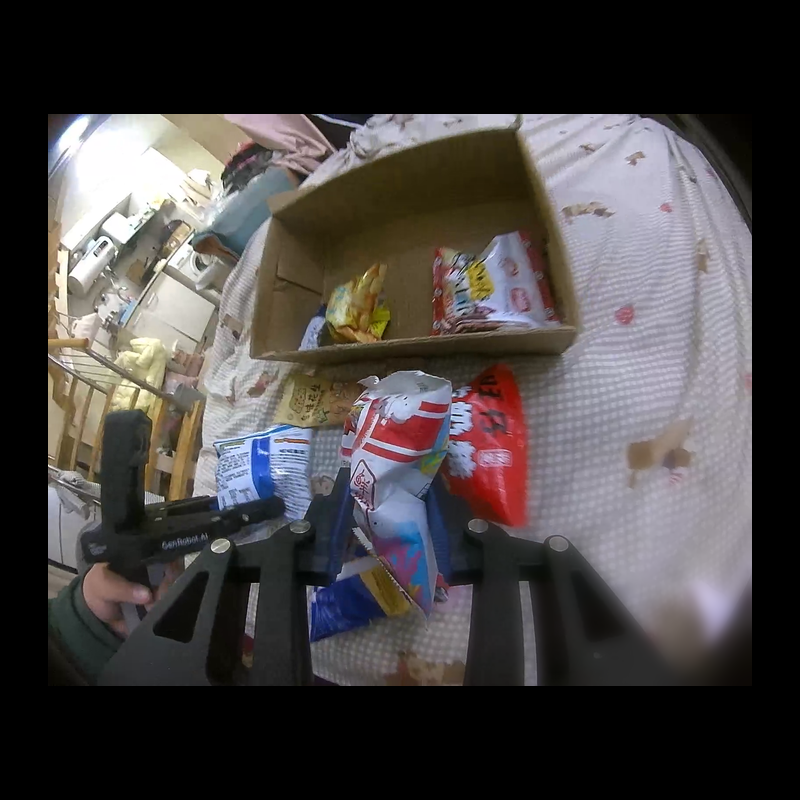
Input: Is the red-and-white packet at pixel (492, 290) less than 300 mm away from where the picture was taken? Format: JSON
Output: {"value": true}
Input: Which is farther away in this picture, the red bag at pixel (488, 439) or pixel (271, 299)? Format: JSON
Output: {"value": "pixel (271, 299)"}
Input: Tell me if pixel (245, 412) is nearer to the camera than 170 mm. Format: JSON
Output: {"value": false}
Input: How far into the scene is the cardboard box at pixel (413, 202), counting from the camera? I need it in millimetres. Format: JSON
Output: {"value_mm": 232}
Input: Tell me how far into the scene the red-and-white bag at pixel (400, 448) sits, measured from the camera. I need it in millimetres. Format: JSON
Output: {"value_mm": 98}
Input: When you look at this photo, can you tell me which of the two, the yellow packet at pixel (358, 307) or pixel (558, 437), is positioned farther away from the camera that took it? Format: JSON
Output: {"value": "yellow packet at pixel (358, 307)"}
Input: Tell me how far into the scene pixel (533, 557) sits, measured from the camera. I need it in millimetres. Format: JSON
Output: {"value_mm": 65}
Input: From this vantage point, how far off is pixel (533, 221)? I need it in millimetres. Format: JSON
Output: {"value_mm": 194}
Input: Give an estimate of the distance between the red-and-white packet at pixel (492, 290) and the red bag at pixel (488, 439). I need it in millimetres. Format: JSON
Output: {"value_mm": 111}
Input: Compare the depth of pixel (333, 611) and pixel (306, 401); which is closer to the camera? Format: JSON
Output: {"value": "pixel (333, 611)"}
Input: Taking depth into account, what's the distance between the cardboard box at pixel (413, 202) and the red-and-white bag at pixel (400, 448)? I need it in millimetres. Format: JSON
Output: {"value_mm": 273}
